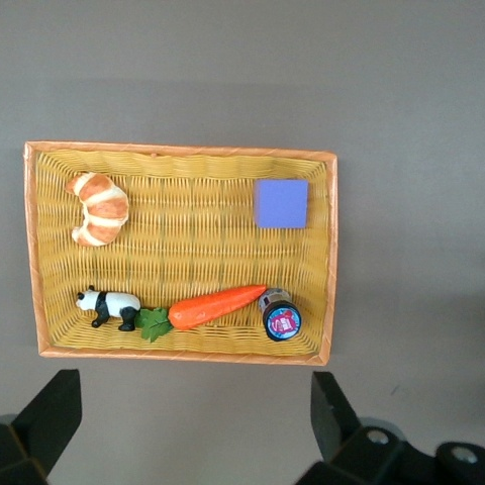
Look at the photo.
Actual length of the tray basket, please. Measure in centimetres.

40 centimetres end to end.

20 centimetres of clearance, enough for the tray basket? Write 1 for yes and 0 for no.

0

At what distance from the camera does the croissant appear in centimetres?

Maybe 51 centimetres.

